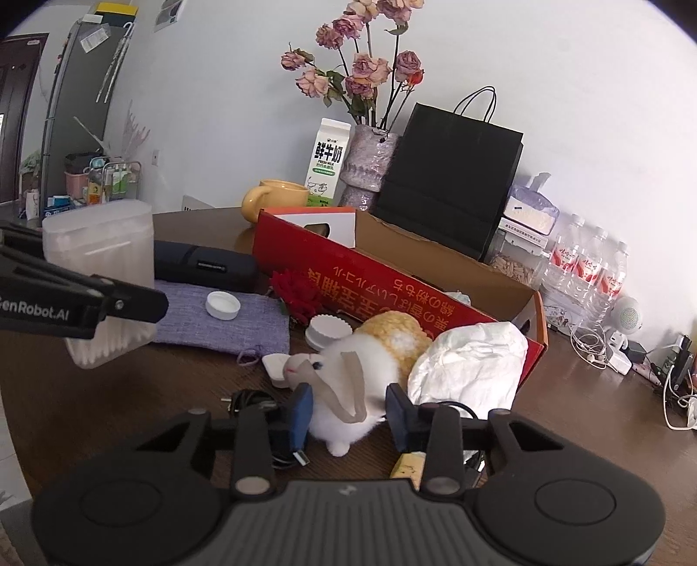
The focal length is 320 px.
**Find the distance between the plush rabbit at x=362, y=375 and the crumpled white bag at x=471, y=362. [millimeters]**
71

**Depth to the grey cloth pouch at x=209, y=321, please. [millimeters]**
244

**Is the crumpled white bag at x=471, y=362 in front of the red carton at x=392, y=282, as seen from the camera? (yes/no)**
Yes.

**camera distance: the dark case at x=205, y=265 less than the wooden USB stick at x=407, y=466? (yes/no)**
No.

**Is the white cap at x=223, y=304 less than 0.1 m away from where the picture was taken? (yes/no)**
No.

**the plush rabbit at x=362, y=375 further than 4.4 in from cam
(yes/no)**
Yes.

